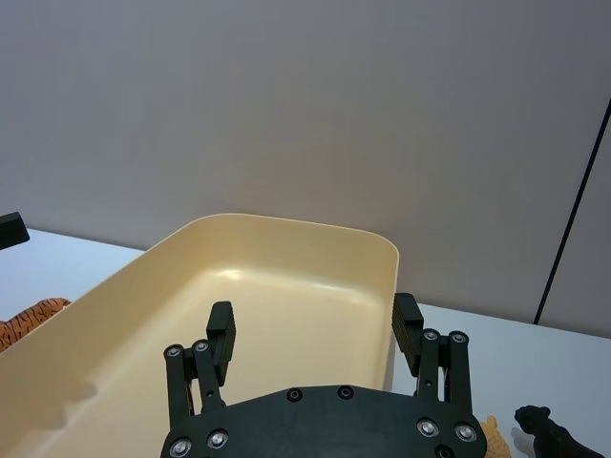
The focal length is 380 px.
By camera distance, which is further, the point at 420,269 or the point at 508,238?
the point at 420,269

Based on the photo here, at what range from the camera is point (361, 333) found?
15.96 inches

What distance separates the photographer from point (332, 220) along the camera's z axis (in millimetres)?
446

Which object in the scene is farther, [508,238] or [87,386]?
[508,238]

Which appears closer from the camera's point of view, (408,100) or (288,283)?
(408,100)

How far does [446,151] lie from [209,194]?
0.939ft

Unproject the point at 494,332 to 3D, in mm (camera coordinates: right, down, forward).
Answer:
(203, 113, 405)

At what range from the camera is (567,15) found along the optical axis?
30.9cm

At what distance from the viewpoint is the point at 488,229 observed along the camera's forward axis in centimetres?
40.0

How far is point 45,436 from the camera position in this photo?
0.278 metres

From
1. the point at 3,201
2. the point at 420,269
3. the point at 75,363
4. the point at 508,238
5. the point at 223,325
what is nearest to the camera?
the point at 223,325

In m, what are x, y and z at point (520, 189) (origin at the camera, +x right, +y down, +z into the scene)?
(0.215, -0.040, 0.375)

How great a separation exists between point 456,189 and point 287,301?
227 mm

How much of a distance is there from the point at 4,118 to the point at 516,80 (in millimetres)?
639

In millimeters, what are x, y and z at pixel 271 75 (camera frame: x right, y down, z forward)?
(-38, -162, 396)

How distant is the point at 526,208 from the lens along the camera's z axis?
0.381m

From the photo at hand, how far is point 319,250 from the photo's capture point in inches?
17.85

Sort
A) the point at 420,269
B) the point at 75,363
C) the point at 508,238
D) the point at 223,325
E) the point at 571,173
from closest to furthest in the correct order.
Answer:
the point at 223,325 → the point at 75,363 → the point at 571,173 → the point at 508,238 → the point at 420,269

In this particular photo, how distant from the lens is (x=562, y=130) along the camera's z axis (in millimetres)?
344

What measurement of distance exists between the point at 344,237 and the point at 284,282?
0.319ft

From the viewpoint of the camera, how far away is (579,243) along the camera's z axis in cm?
37.9

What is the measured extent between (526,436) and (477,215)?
207 mm

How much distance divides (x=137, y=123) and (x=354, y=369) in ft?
1.263
